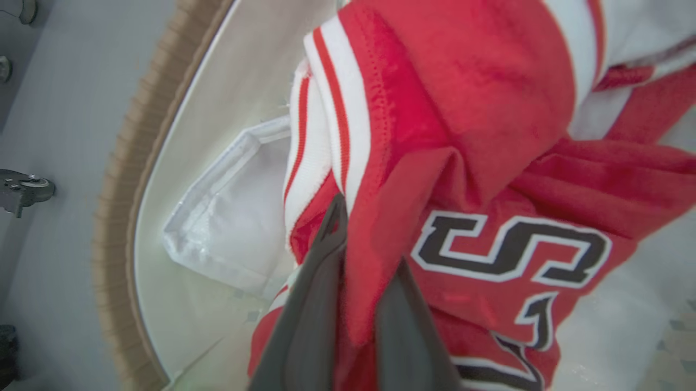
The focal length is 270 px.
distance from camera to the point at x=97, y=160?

31.5 centimetres.

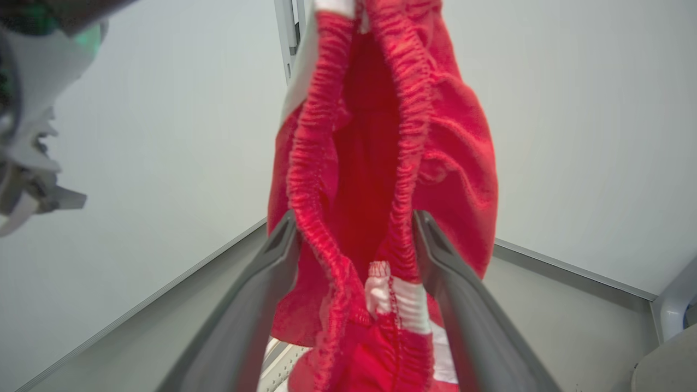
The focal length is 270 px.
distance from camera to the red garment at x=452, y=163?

11.1 centimetres.

